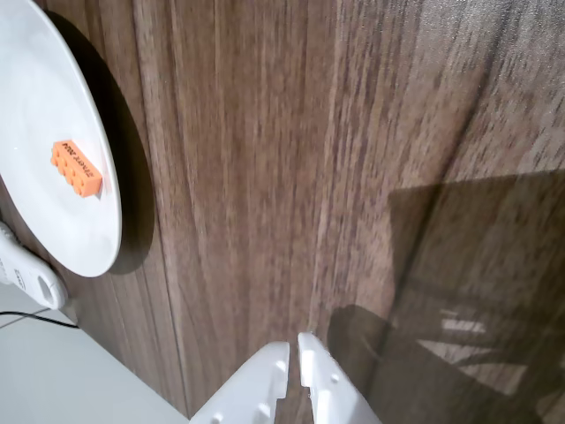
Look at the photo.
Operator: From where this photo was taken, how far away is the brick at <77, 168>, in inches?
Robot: Around 8.0 inches.
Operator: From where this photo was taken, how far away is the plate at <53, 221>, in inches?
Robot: Around 10.9 inches.
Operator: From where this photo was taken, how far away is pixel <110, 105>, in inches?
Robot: Around 7.4 inches.
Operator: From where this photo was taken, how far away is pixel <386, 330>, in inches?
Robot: Around 5.0 inches.
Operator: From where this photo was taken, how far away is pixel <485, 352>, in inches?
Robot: Around 4.2 inches.
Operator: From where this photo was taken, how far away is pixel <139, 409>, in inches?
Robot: Around 13.5 inches.
